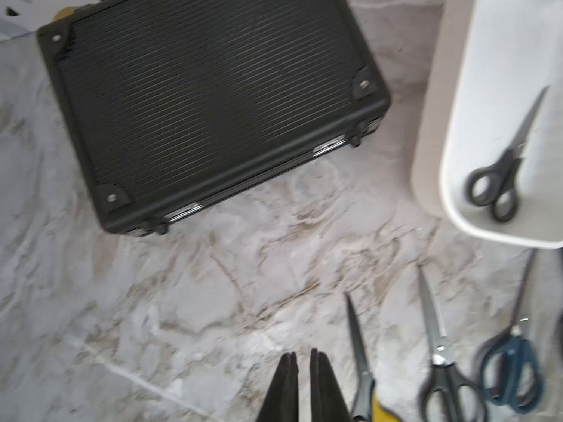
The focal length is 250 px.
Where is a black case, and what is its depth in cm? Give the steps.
Pixel: (211, 86)
Edge pixels: (72, 140), (358, 30)
Size in the image = sqrt((358 - 72)^2 + (140 - 30)^2) = 306 px
Real size: about 27.5 cm
Depth = focal length * real size / size in the image = 250 * 27.5 / 306 = 22.5 cm
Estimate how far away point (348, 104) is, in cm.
22.7
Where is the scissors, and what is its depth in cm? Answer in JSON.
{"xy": [495, 177], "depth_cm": 27.2}
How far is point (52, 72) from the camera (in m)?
0.228
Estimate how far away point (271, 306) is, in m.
0.271
